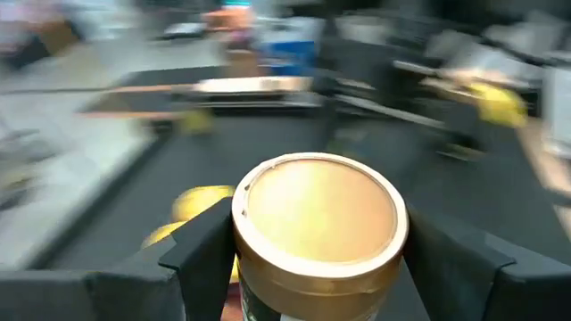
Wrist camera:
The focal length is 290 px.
Question: Is distance camera to the point at (281, 89) smaller than 370 mm?
Answer: no

Question: please estimate depth for the point at (266, 266)
No need to be exact.
Answer: 78 mm

Question: closer one? the point at (235, 153) / the point at (439, 41)
Answer: the point at (439, 41)

Question: Looking at this photo, is the point at (113, 240) or the point at (30, 26) farther from where the picture was taken?
Answer: the point at (30, 26)

Question: What's the camera's distance to the point at (286, 201)? No need to be exact.
Answer: 97 mm

Question: The point at (113, 240) to the point at (235, 153), how far? No need to be exact.
Answer: 252 mm

